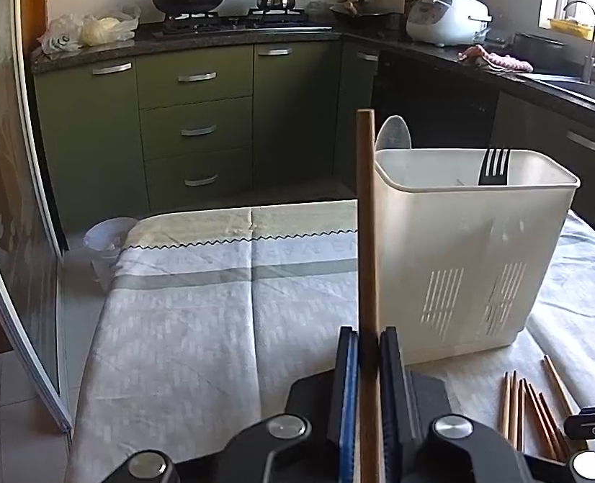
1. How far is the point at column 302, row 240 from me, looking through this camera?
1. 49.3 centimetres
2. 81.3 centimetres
1.
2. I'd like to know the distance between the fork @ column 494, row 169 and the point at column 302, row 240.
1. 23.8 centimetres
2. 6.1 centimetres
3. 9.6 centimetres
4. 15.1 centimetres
1.
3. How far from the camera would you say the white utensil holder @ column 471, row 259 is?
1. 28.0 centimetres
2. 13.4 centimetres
1.
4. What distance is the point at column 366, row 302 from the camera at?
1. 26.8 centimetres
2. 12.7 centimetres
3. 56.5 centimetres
2.
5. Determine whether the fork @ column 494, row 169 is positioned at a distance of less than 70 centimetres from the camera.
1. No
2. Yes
2.
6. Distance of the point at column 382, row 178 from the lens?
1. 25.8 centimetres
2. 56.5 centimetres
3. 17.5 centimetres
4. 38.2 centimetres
1.
